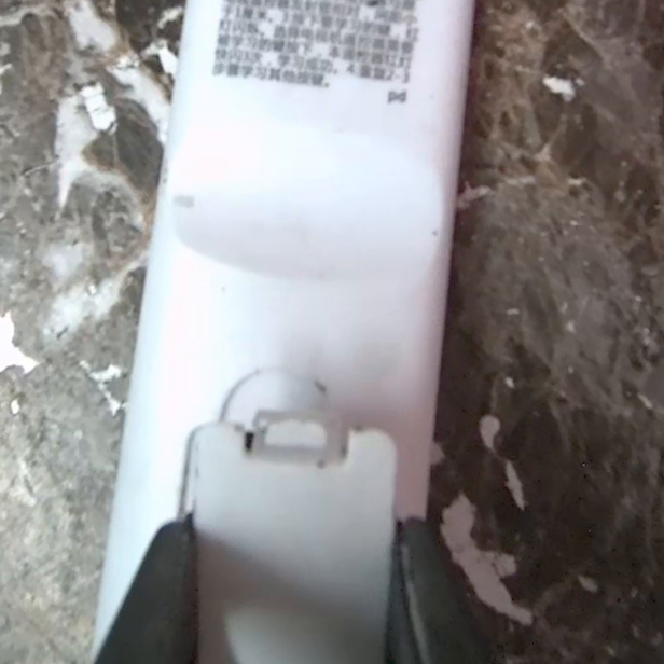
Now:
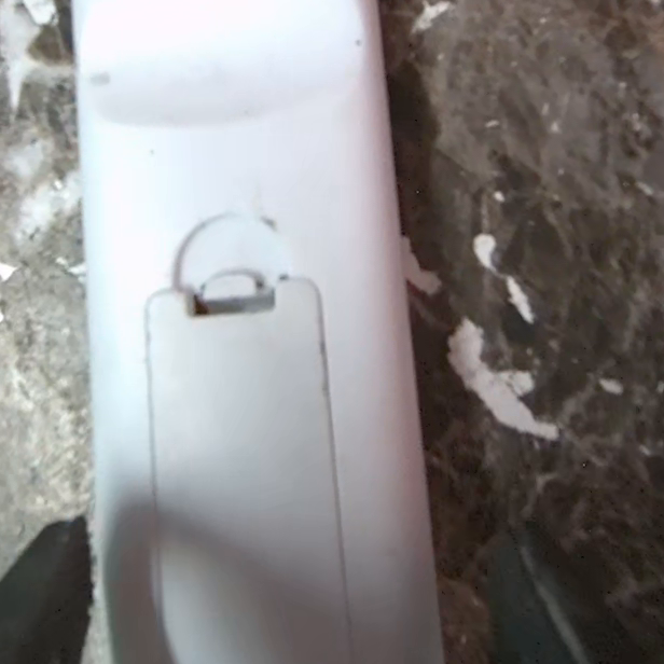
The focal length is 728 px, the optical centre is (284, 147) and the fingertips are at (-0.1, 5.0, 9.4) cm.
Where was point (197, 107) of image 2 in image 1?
[274, 256]
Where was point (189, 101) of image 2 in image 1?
[266, 248]
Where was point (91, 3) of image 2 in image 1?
[189, 128]
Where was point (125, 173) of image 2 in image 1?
[193, 302]
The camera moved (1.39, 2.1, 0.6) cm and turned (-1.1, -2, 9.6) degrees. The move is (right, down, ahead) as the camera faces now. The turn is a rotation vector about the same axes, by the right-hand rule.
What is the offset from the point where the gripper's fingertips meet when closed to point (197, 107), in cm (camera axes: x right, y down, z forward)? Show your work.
In image 1: (274, 256)
Lens distortion: small
Without the rotation = (274, 256) rotated by (1.1, 2, -9.6) degrees = (316, 240)
Shift in y = 240 − 107 = 133 px
Pixels from centre = 240 − 147 = 93 px
Depth = (focal length × move down − pixels from centre × move ahead) / shift = (728 × 2.1 − 93 × 0.6) / 133 = (1528.8 − 55.8) / 133 = 1473 / 133 = 11.1 cm
Right of the camera = (x − centre x) × depth / focal length = (197 − 284) × 11.1 / 728 = -1.3 cm
Down from the camera = (y − centre y) × depth / focal length = (107 − 147) × 11.1 / 728 = -0.6 cm
From the fingertips = (right, down, depth) − fingertips = (-1.3, -0.6, 11.1) − (-0.1, 5.0, 9.4) = (-1.2, -5.6, 1.7) cm
Between the fingers? no
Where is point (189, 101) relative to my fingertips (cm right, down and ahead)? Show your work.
In image 1: (266, 248)
Lens distortion: small
Without the rotation = (266, 248) rotated by (1.1, 2, -9.6) degrees = (307, 233)
Shift in y = 233 − 101 = 132 px
Pixels from centre = 233 − 147 = 86 px
Depth = (focal length × move down − pixels from centre × move ahead) / shift = (728 × 2.1 − 86 × 0.6) / 132 = (1528.8 − 51.6) / 132 = 1477.2 / 132 = 11.2 cm
Right of the camera = (x − centre x) × depth / focal length = (189 − 284) × 11.2 / 728 = -1.5 cm
Down from the camera = (y − centre y) × depth / focal length = (101 − 147) × 11.2 / 728 = -0.7 cm
From the fingertips = (right, down, depth) − fingertips = (-1.5, -0.7, 11.2) − (-0.1, 5.0, 9.4) = (-1.4, -5.7, 1.8) cm
Between the fingers? no
